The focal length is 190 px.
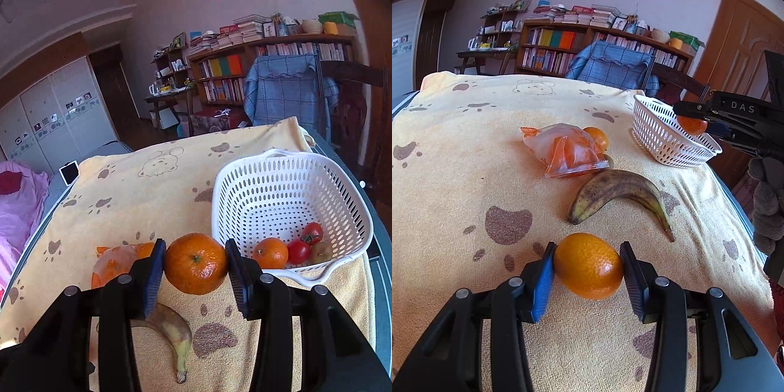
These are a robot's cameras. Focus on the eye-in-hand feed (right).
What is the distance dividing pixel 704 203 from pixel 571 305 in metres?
0.256

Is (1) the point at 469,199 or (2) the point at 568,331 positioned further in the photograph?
(1) the point at 469,199

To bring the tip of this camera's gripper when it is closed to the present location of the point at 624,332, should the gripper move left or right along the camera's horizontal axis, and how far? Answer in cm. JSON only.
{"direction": "right", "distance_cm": 2.6}

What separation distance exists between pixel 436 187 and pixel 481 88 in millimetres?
305

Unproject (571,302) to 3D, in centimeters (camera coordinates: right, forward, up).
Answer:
(-1.1, 11.5, -7.5)

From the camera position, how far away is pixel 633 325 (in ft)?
0.364

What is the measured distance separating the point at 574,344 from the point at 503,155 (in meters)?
0.203

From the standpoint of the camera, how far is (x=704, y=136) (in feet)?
1.040

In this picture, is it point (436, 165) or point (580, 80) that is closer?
point (436, 165)

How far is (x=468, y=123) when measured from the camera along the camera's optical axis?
0.218 metres

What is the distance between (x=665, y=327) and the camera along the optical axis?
4.7 centimetres

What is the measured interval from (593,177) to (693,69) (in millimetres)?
1515

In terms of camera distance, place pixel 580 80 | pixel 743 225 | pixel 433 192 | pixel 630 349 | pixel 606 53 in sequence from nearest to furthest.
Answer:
pixel 630 349 < pixel 433 192 < pixel 743 225 < pixel 606 53 < pixel 580 80

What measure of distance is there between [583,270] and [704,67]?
1.615m

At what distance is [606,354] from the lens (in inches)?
3.62

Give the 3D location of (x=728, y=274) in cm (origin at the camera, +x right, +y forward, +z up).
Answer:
(18.1, 17.2, -10.0)

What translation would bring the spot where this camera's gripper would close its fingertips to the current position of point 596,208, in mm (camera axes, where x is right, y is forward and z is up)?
(7, 37, 25)

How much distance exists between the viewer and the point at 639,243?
0.171 meters

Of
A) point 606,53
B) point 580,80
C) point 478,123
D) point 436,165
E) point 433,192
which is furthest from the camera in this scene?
point 580,80

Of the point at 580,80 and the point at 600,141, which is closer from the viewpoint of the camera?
the point at 600,141

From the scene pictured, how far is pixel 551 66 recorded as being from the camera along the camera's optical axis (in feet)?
4.697

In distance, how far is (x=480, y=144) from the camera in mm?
200

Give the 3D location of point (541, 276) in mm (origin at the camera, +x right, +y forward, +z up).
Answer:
(-22, 81, -38)

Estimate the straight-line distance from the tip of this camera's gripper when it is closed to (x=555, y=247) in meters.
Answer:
0.027

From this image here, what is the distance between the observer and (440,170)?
0.156 meters

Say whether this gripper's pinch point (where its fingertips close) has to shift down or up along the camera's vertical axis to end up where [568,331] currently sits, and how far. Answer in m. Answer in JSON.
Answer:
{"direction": "down", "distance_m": 0.054}

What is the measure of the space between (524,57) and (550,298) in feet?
7.115
